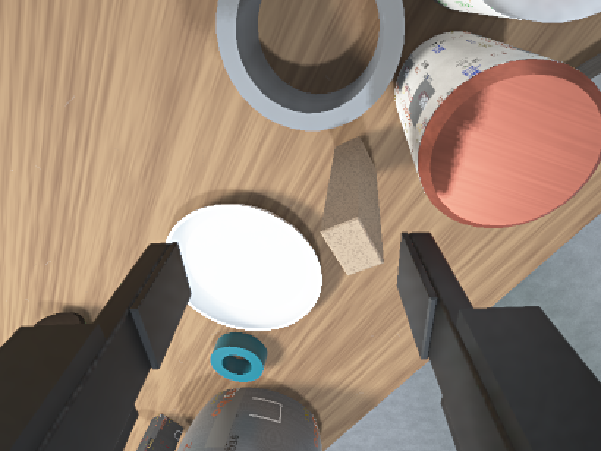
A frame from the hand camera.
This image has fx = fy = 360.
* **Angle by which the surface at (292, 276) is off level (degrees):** 0
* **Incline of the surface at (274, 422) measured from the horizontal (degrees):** 82
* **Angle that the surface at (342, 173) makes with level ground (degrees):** 90
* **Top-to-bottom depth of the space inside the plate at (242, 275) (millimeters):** 13
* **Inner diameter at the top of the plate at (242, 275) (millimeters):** 134
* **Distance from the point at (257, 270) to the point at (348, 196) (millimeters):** 170
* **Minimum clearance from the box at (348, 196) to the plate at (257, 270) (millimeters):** 57
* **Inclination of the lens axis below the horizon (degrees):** 57
